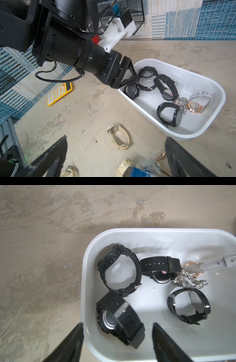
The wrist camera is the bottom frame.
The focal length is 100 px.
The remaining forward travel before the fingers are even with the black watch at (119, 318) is 0.6 inches.
